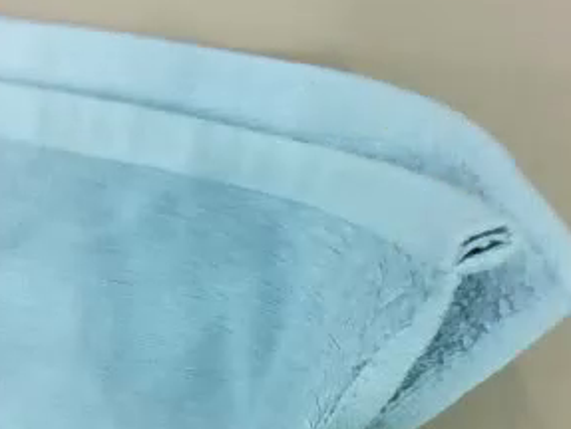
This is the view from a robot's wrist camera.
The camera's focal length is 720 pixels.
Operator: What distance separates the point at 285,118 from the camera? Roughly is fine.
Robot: Close to 21 centimeters.
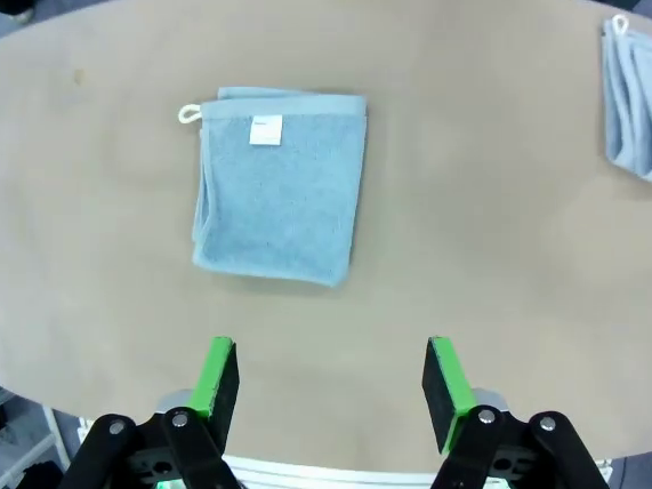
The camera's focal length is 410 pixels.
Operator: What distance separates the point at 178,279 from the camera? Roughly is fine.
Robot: Close to 46 centimeters.
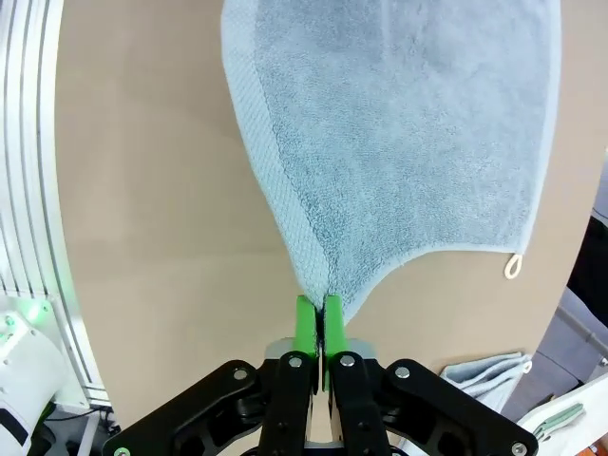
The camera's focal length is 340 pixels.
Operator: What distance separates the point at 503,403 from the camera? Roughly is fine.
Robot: Close to 44 centimeters.
